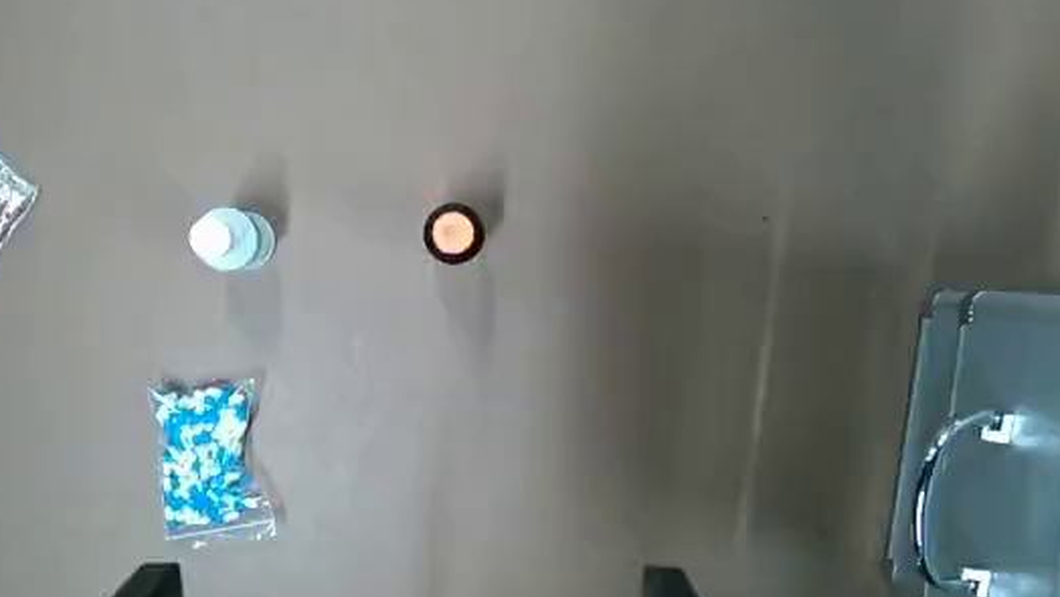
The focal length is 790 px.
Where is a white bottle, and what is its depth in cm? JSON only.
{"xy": [227, 237], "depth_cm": 55.1}
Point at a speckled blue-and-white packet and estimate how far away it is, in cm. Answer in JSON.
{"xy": [215, 496], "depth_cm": 65.4}
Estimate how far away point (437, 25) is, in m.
0.628
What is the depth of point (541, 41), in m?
0.629
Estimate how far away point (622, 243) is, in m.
0.642
